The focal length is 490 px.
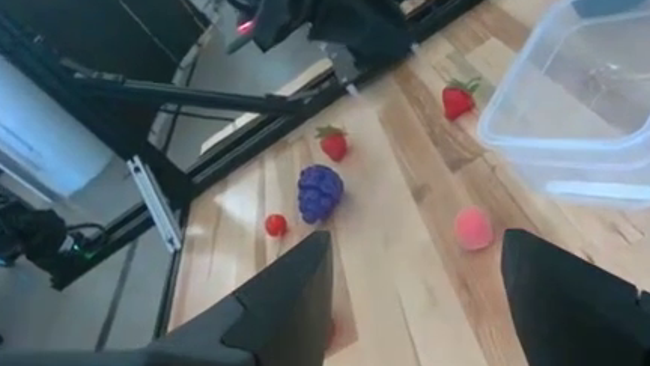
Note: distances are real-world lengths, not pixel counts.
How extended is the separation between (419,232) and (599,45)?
0.735 feet

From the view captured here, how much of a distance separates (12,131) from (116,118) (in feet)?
12.597

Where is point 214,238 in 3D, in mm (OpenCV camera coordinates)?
(-141, 71, 654)

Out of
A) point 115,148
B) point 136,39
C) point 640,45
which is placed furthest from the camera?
point 136,39

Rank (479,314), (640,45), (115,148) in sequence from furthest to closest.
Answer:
1. (115,148)
2. (640,45)
3. (479,314)

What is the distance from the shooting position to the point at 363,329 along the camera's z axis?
1.308 ft

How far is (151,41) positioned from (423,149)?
13.668 ft

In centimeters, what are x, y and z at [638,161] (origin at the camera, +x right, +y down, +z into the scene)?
(18.2, -1.2, 26.5)

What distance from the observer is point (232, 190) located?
0.723 m

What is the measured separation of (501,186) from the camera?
0.407 meters

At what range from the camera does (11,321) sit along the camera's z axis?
2.997 meters

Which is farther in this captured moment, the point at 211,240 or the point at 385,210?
the point at 211,240

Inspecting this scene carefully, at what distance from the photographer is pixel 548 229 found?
1.149 feet

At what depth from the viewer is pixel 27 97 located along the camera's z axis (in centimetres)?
384.1

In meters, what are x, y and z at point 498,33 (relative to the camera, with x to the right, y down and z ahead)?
(0.213, -0.183, 0.575)

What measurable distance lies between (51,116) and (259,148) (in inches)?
149.05

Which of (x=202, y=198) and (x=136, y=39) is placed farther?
(x=136, y=39)

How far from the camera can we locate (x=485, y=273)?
361 millimetres

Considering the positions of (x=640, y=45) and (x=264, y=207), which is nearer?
(x=640, y=45)

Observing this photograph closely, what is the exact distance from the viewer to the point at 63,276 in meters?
0.839

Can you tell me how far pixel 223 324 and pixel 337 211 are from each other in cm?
46.3

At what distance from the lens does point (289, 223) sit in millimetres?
570

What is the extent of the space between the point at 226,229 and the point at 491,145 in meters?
0.416
